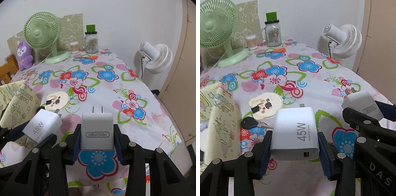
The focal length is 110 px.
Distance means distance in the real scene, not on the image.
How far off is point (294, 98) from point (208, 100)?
0.636 feet

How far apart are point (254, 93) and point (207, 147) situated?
0.676 ft

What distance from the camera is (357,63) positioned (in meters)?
1.176

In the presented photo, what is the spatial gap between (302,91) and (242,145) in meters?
0.186

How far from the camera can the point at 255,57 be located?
0.443 metres

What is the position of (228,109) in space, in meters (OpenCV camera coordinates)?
(-0.119, 0.018, 0.163)

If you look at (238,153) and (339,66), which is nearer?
(238,153)

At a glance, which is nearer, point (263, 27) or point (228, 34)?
point (228, 34)

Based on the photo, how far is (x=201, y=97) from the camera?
0.158 m

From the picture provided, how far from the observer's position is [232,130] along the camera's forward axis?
15.7 cm

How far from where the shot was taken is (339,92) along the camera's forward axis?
0.277m

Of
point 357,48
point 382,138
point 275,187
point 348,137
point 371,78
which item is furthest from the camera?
point 371,78

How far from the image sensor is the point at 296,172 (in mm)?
152

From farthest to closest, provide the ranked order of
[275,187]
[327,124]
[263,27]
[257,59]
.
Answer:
[263,27] → [257,59] → [327,124] → [275,187]

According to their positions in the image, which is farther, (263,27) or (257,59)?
(263,27)

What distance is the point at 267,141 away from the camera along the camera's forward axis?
92 mm

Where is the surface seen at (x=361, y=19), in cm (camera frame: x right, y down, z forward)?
(67.4, -83.8, 82.6)

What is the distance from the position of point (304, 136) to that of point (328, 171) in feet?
0.137

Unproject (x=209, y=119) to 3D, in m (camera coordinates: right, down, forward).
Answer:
(-0.113, 0.026, 0.109)

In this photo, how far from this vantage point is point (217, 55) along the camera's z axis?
47.7 cm

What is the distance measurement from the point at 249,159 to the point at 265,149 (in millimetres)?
18

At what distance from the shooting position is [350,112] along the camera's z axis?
0.113 meters

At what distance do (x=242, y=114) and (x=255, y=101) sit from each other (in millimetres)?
42
